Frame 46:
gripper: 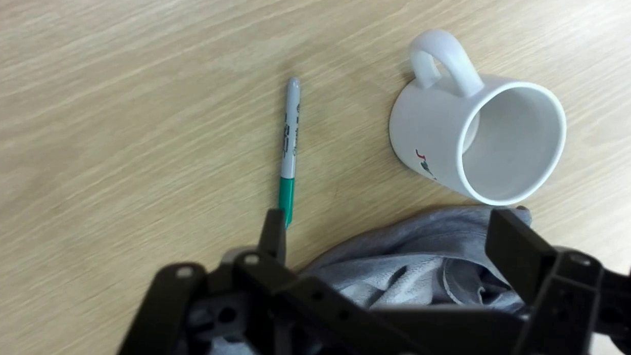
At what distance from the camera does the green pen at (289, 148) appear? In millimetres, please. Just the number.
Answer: 319
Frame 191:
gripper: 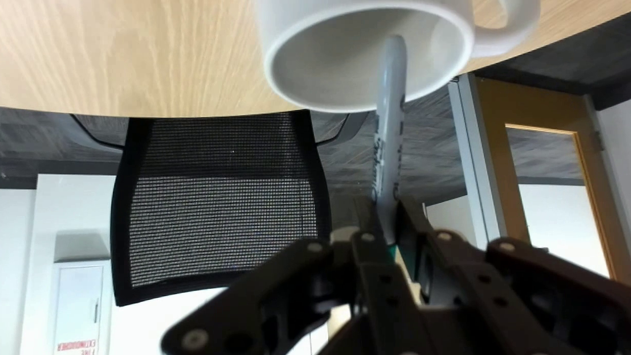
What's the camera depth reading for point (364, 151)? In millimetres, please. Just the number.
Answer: 3050
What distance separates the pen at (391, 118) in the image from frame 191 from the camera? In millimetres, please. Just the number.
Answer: 154
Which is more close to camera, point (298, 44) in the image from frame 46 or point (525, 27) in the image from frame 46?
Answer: point (298, 44) in the image from frame 46
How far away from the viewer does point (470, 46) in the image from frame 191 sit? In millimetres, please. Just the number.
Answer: 148
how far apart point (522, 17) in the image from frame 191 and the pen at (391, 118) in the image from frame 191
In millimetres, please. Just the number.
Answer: 91
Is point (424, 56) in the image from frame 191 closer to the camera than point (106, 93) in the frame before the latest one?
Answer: Yes.
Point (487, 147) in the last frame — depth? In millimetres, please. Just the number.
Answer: 1920
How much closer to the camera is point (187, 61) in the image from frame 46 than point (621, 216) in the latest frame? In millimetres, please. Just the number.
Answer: 1964
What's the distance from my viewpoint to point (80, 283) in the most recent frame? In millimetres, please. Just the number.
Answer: 2345
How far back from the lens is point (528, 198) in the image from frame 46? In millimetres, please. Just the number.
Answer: 410
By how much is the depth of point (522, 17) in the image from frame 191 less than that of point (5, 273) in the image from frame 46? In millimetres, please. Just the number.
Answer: 122
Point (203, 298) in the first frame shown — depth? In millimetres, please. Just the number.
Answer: 106
